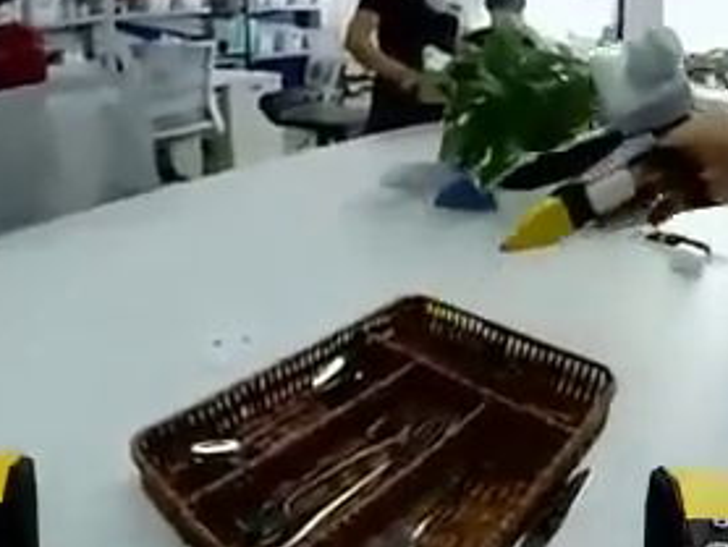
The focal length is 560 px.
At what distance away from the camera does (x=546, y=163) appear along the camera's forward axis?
432 millimetres

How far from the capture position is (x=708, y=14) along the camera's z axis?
367.6cm

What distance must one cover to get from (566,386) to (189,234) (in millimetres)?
648

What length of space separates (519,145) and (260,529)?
694 millimetres

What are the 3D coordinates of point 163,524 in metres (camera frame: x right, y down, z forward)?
(-0.151, 0.198, 0.376)

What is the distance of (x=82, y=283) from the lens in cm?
72.0

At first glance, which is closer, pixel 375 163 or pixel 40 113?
pixel 40 113

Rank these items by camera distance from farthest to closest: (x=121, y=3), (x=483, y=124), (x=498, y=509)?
(x=121, y=3) > (x=483, y=124) > (x=498, y=509)

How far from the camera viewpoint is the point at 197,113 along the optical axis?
9.639 ft

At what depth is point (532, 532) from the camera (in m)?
0.37

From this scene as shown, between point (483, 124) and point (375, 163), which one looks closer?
point (483, 124)

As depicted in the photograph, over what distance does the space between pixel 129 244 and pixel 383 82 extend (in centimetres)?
112.8

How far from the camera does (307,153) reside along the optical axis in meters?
1.38

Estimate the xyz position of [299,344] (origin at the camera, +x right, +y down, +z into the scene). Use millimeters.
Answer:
(-71, 80, 610)

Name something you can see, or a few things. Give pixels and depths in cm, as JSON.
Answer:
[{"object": "table", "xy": [56, 310], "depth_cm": 65.2}]

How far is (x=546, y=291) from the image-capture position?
2.340ft

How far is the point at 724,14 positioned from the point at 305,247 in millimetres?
4663

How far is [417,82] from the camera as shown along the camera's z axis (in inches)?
60.24
